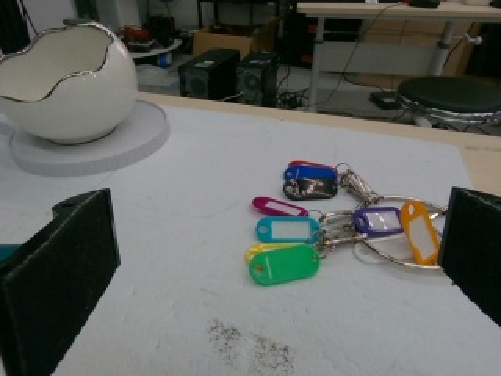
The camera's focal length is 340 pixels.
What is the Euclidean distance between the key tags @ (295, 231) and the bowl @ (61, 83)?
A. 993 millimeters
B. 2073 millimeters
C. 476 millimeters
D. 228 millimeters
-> D
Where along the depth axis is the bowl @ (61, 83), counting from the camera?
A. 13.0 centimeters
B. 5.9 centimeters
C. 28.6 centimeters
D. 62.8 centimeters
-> C
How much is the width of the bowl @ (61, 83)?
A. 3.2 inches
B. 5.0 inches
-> B
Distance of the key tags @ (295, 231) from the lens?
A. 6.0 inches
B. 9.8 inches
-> B
